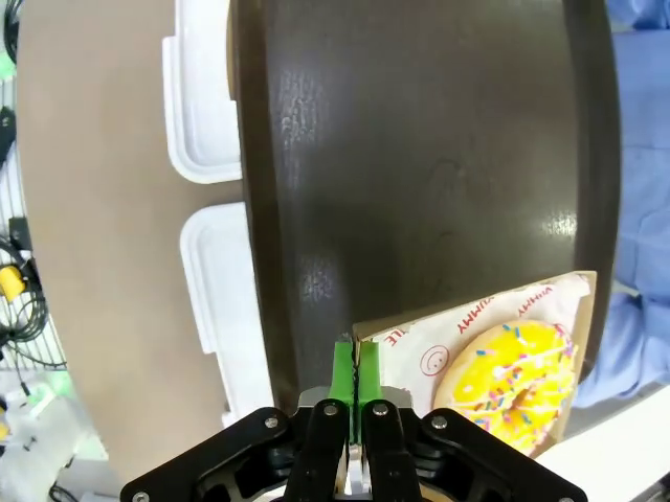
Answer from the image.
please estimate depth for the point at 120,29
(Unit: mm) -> 358 millimetres, roughly.
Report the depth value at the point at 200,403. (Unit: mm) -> It's 500 millimetres away.
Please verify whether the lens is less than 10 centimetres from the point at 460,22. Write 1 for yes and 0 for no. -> 0
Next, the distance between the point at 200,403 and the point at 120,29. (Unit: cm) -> About 52.1 centimetres.
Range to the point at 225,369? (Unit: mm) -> Around 478 millimetres.
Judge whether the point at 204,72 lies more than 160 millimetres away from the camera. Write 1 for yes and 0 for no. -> 1
